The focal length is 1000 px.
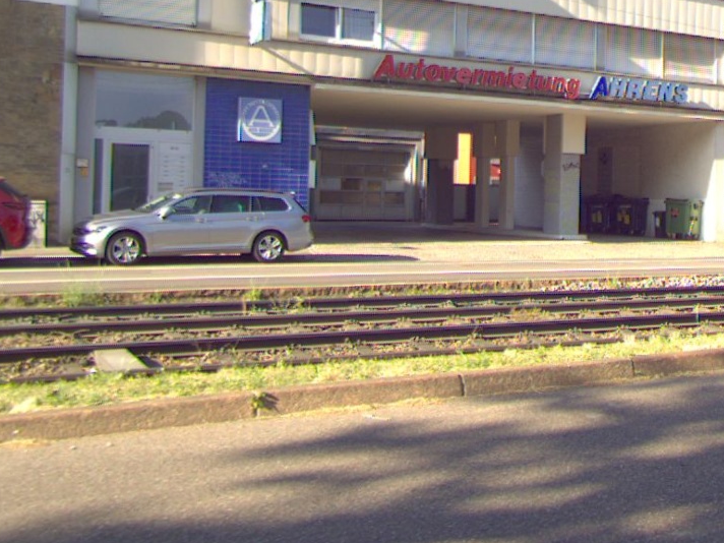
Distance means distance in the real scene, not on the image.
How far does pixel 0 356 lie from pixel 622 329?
5.63m

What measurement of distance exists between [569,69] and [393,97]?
17.8 ft

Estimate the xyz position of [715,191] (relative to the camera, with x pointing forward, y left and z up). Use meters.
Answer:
(31.65, -11.63, 2.45)

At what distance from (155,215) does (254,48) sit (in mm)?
6607

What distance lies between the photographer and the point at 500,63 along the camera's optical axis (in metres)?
28.2

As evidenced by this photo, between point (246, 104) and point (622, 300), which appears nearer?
point (622, 300)

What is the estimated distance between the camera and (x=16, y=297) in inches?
524

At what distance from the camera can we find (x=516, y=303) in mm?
12470

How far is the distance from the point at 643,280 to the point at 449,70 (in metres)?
13.3

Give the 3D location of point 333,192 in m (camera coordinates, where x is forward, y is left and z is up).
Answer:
(46.24, 1.20, 3.45)

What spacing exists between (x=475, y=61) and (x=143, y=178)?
928cm

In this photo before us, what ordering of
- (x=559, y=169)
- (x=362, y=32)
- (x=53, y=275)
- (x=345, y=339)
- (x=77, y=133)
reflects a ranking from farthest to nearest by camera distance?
(x=559, y=169)
(x=362, y=32)
(x=77, y=133)
(x=53, y=275)
(x=345, y=339)

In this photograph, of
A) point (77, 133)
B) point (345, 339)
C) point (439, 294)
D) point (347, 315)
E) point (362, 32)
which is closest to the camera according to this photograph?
point (345, 339)

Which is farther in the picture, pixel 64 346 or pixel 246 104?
pixel 246 104

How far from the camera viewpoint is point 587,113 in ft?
110

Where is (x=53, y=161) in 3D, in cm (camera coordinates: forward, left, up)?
(2446, 680, 246)

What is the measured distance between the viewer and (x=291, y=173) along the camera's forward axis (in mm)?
26599

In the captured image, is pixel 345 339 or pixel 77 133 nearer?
pixel 345 339

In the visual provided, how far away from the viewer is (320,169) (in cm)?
4598

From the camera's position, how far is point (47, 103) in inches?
958

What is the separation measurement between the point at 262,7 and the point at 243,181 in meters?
4.29

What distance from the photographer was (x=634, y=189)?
35.4 metres

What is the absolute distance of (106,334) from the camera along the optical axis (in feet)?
35.7
